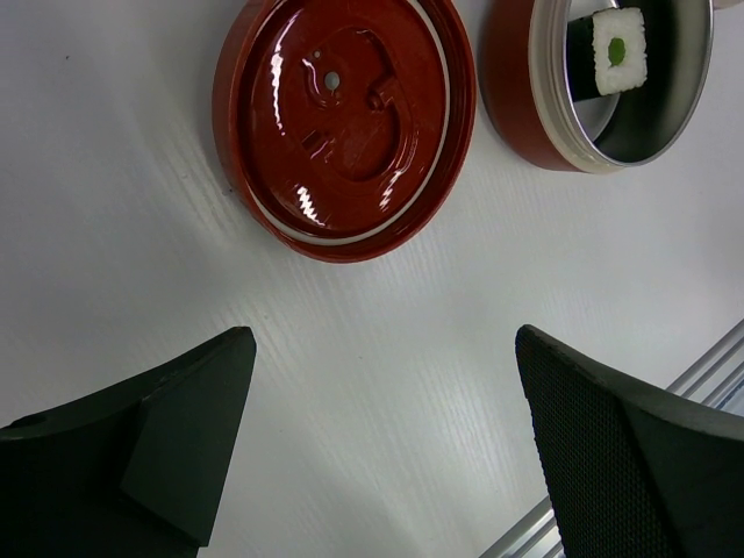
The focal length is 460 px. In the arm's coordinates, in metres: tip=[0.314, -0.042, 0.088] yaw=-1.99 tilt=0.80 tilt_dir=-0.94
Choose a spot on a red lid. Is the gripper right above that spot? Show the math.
Red lid: pixel (334, 93)
Spot straight below the gripper: (310, 293)
Offset right in the picture ≈ 0.004 m
Offset up in the picture ≈ 0.085 m
Picture right, in the arm's axes = (cos(yaw), sin(yaw)) = (cos(-1.99), sin(-1.99)) = (-0.407, -0.913)
Picture up, in the arm's axes = (-sin(yaw), cos(yaw)) = (0.913, -0.407)
Move = offset right × picture right + offset up × picture up = 0.004 × (-0.407, -0.913) + 0.085 × (0.913, -0.407) = (0.076, -0.038) m
New position = tip + move = (0.314, -0.042) + (0.076, -0.038) = (0.390, -0.080) m
Distance to move = √(0.076² + (-0.038)²) = 0.085 m
Lined up (within 0.02 m)? 0.085 ≥ 0.02, so no
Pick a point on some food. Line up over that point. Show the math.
Food: pixel (606, 47)
Spot straight below the gripper: (310, 293)
Offset right in the picture ≈ 0.151 m
Offset up in the picture ≈ 0.120 m
Picture right, in the arm's axes = (cos(yaw), sin(yaw)) = (cos(-1.99), sin(-1.99)) = (-0.407, -0.913)
Picture up, in the arm's axes = (-sin(yaw), cos(yaw)) = (0.913, -0.407)
Move = offset right × picture right + offset up × picture up = 0.151 × (-0.407, -0.913) + 0.120 × (0.913, -0.407) = (0.048, -0.187) m
New position = tip + move = (0.314, -0.042) + (0.048, -0.187) = (0.362, -0.229) m
Distance to move = √(0.048² + (-0.187)²) = 0.193 m
Lined up to begin with (within 0.02 m)? 0.193 ≥ 0.02, so no
